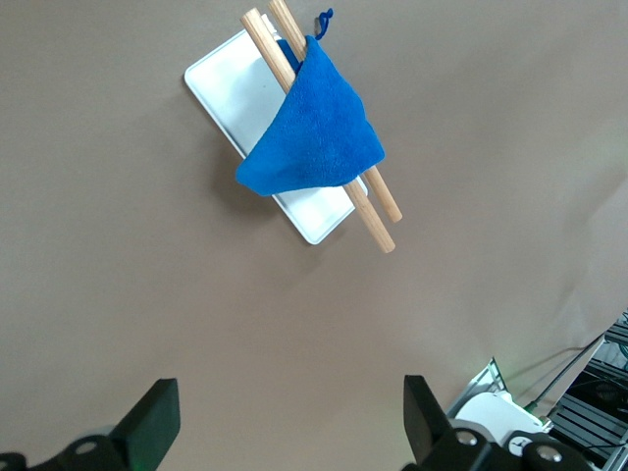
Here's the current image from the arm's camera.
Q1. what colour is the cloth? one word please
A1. blue

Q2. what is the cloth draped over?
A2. two rods lying across a tray

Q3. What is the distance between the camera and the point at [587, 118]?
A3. 28.2 inches.

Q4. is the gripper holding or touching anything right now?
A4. no, the gripper is open and isn't holding anything.

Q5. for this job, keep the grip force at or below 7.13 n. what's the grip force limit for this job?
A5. the grip force limit is 7.13 n.

